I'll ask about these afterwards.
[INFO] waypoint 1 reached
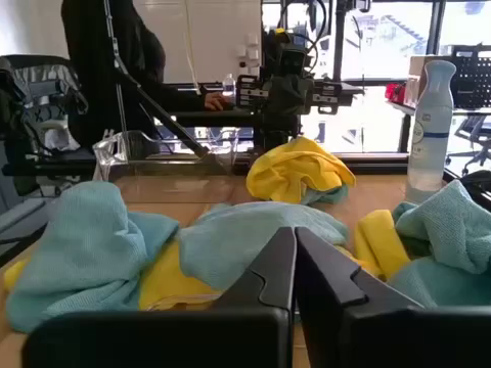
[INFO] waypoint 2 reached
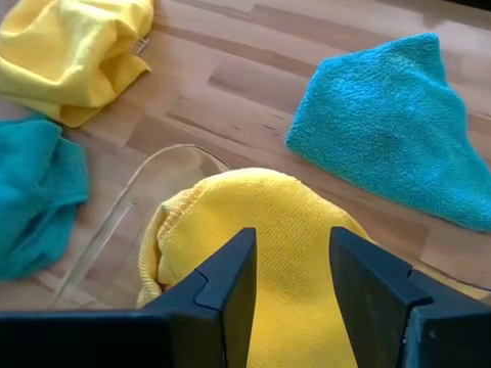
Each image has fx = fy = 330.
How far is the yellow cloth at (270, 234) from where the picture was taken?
17.3 centimetres
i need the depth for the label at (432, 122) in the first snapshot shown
52.4 centimetres
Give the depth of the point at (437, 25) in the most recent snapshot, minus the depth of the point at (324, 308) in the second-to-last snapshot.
26.0 centimetres
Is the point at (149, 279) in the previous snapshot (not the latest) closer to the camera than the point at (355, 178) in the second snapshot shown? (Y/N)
N
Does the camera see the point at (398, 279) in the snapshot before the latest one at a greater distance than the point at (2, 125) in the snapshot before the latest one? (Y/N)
N
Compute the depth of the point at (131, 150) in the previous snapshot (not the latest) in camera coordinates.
74.2 centimetres
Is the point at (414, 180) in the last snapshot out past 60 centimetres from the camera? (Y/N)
N
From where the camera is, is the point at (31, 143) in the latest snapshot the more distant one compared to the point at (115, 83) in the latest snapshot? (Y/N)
N
